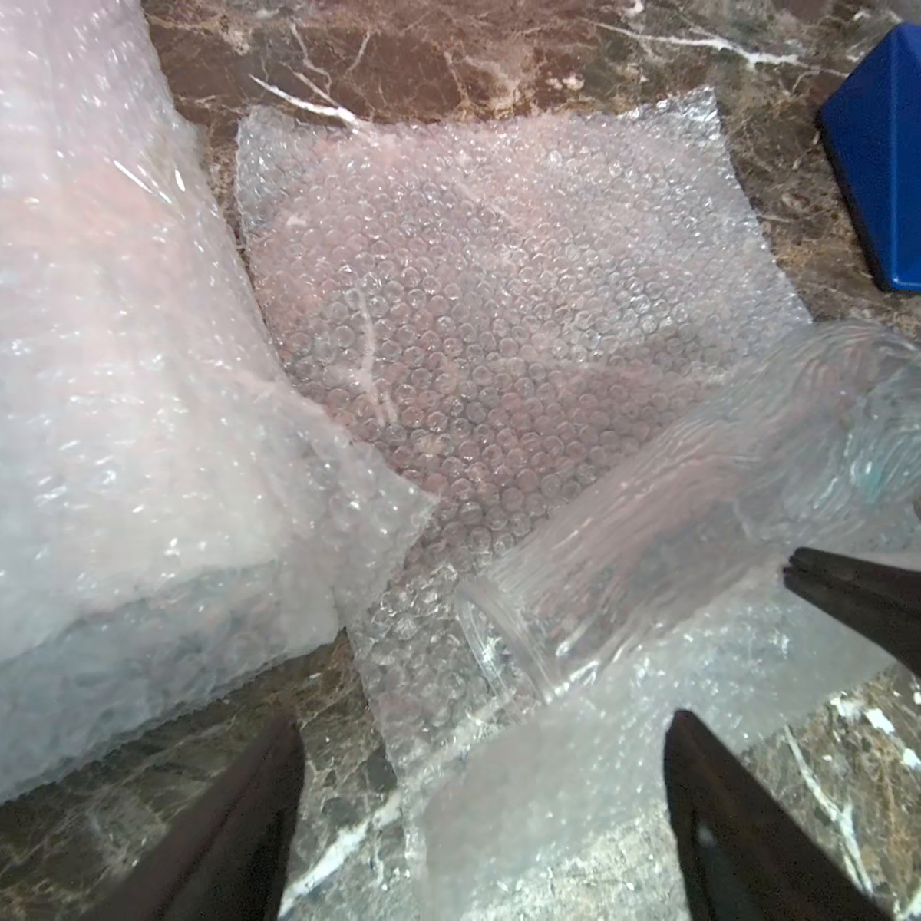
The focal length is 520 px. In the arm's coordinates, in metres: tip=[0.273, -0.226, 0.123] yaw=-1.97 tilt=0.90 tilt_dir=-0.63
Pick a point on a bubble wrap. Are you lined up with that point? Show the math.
Bubble wrap: pixel (474, 302)
Spot straight below the gripper: (400, 710)
Offset right in the picture ≈ 0.025 m
Offset up in the picture ≈ 0.172 m
Picture right, in the arm's axes = (cos(yaw), sin(yaw)) = (cos(-1.97), sin(-1.97)) = (-0.389, -0.921)
Picture up, in the arm's axes = (-sin(yaw), cos(yaw)) = (0.921, -0.389)
Move = offset right × picture right + offset up × picture up = 0.025 × (-0.389, -0.921) + 0.172 × (0.921, -0.389) = (0.149, -0.090) m
New position = tip + move = (0.273, -0.226) + (0.149, -0.090) = (0.422, -0.316) m
Length of the move = √(0.149² + (-0.090)²) = 0.174 m
Lined up (within 0.02 m)? 0.174 ≥ 0.02, so no
